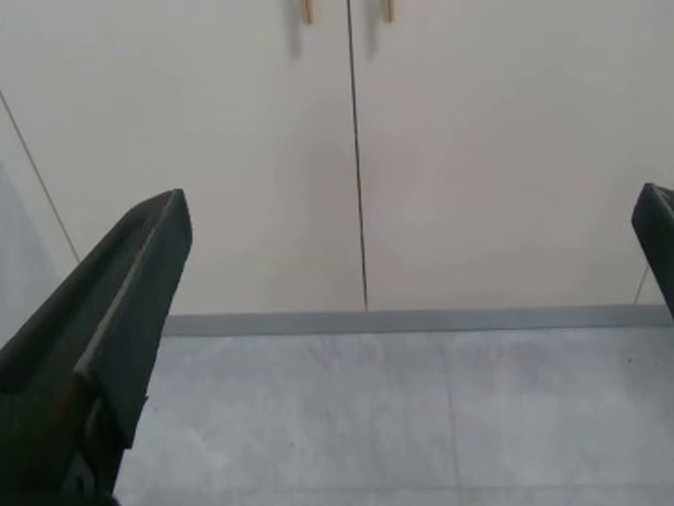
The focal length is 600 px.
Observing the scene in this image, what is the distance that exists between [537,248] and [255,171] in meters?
0.413

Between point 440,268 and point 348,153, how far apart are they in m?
0.250

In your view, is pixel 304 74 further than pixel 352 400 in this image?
No

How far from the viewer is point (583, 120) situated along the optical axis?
2.253 feet

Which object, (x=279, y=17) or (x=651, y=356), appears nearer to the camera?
(x=279, y=17)

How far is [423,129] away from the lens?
708mm

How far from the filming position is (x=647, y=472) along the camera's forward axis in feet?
2.793

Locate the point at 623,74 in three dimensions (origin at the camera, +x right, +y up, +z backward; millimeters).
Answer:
(323, 202, -642)

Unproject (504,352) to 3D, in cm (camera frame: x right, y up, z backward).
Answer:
(29.4, -17.3, -103.0)

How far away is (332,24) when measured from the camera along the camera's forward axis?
624mm

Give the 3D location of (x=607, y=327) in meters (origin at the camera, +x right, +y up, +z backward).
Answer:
(0.482, -0.131, -1.036)

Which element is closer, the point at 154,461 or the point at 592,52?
the point at 592,52

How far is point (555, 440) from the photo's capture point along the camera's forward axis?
2.963 feet

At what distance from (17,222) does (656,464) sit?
97.4 centimetres

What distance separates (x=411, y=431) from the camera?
94.4cm

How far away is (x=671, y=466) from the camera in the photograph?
854mm

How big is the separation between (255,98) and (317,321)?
49.5 centimetres

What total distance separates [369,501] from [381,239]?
38.3 cm

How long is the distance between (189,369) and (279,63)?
2.064ft

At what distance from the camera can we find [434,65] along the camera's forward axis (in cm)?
64.8

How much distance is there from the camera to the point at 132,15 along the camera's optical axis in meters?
0.633
